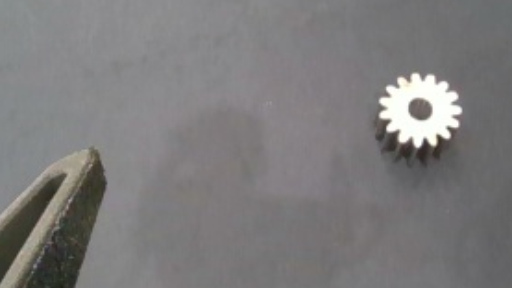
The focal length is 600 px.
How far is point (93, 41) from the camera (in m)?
0.43
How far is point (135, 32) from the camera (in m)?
0.43
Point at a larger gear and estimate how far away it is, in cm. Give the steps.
Pixel: (420, 109)
Edge pixels: (414, 158), (423, 77)
Apparent size = √((423 - 414)² + (158 - 77)²) = 81 px
Physical size ≈ 5.2 cm
Depth = focal length × physical size / apparent size = 600 × 5.2 / 81 = 38.5 cm
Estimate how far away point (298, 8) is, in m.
0.44
